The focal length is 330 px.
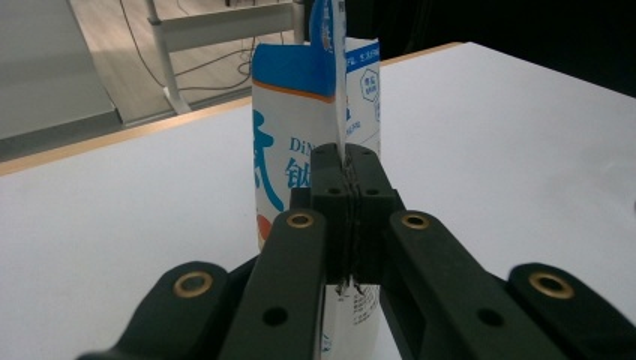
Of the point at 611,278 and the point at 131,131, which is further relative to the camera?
the point at 131,131

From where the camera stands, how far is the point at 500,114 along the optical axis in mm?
387

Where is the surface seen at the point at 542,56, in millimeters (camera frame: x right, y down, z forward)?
(786, -435, 1132)

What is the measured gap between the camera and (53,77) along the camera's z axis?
1.260 meters

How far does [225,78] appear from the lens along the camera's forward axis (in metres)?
1.931

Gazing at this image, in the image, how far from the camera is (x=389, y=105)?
0.395 metres

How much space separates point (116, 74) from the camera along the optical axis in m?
1.888

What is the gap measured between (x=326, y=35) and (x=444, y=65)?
1.505ft

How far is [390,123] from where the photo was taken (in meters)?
0.364

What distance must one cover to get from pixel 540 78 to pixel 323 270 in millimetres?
547

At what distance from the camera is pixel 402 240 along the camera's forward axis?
0.070 meters

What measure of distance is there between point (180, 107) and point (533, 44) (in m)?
1.503

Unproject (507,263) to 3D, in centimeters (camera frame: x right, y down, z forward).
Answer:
(13.4, 5.9, 22.8)

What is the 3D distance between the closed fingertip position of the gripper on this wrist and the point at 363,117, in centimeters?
2.9

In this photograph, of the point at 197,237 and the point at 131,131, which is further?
the point at 131,131

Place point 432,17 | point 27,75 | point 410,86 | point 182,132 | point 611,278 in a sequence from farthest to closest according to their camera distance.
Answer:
point 432,17
point 27,75
point 410,86
point 182,132
point 611,278

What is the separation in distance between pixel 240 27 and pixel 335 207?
1.815 m

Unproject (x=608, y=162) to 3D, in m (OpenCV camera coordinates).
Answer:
(0.290, -0.017, 0.323)

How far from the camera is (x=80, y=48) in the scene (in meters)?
1.268

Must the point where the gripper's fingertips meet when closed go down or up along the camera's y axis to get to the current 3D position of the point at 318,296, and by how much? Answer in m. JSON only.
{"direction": "down", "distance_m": 0.025}

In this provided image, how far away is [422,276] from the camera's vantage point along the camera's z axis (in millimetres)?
60

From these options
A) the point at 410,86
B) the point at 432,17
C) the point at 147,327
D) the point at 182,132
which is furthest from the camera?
the point at 432,17

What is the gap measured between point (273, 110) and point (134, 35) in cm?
277.4

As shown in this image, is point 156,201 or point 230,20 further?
point 230,20

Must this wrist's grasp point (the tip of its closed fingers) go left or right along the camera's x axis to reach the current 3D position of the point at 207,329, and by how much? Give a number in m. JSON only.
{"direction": "left", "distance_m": 0.023}

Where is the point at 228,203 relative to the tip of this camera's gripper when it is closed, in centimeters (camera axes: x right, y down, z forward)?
(-7.7, 2.3, 15.4)

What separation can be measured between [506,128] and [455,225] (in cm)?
18.0
